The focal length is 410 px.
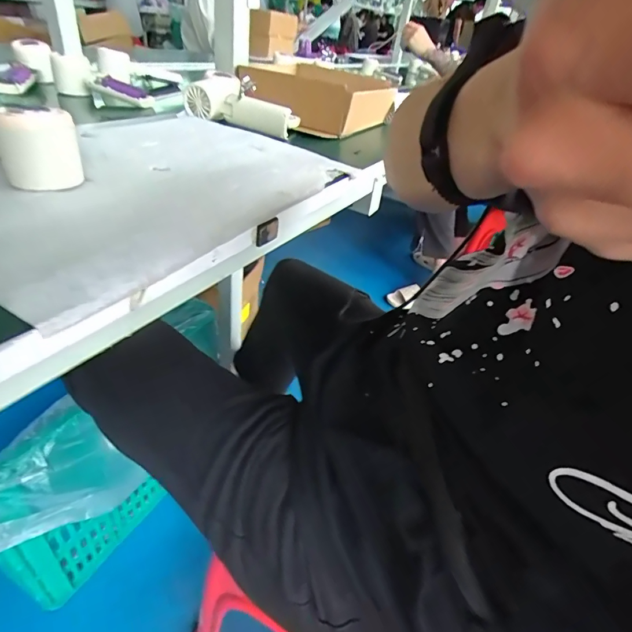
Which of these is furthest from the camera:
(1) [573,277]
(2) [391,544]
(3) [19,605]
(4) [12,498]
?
(3) [19,605]

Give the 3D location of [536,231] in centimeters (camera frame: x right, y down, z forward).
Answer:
(12.2, -4.7, 22.6)

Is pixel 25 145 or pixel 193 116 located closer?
pixel 25 145

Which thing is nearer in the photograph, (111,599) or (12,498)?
(12,498)

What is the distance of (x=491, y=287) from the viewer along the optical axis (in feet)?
0.77

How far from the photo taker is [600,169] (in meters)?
0.09

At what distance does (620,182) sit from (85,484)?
27.90 inches

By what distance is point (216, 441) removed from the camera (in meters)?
0.36

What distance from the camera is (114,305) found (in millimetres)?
251

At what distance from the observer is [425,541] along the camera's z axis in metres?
0.24

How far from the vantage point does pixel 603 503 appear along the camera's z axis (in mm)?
140

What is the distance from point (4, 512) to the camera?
0.53 metres

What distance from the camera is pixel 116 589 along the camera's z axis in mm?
755

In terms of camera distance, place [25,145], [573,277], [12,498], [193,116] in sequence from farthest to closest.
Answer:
[193,116] > [12,498] > [25,145] > [573,277]

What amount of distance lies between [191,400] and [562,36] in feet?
4.74

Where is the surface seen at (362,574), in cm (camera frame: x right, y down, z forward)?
(3.2, 17.7, 28.0)

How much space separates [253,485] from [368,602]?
119mm

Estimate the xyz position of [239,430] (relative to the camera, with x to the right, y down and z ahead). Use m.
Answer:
(-0.069, 0.102, 0.366)

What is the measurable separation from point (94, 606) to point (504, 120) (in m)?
0.96

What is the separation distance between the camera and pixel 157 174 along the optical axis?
1.338ft

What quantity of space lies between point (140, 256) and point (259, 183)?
0.560ft

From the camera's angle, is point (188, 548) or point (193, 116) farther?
point (188, 548)
